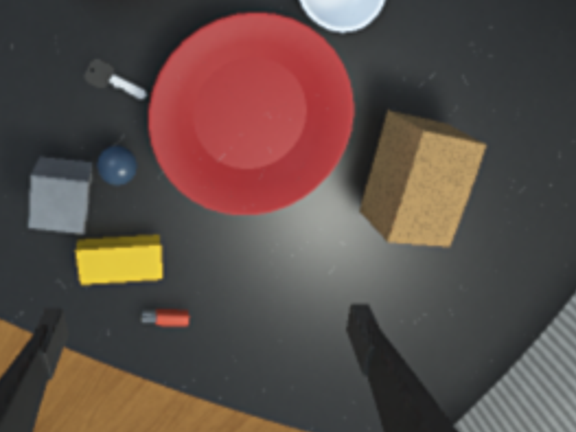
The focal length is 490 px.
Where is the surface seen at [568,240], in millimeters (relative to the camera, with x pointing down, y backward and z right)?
(35, -659, 430)

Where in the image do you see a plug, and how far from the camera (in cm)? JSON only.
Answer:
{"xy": [167, 316], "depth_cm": 48.8}

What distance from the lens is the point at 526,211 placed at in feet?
1.969

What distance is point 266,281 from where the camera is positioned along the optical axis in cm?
52.1

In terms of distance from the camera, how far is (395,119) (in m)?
0.459

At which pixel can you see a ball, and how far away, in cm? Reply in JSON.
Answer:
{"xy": [117, 165], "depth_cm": 38.3}

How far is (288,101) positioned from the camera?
0.434m

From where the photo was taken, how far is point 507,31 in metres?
0.474

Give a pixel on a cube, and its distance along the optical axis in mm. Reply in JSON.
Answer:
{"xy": [60, 196], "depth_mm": 363}

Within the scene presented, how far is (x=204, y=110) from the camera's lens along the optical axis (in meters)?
0.415

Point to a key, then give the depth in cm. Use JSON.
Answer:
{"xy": [106, 77], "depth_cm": 37.6}

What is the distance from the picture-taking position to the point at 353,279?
1.827ft

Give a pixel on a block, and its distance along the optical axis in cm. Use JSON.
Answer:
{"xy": [119, 259], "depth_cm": 43.5}

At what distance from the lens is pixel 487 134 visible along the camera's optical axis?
0.525m

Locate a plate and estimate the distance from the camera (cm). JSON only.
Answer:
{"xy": [250, 115], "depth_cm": 42.9}

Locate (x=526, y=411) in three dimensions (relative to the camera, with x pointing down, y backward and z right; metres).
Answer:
(0.316, -0.700, 0.407)
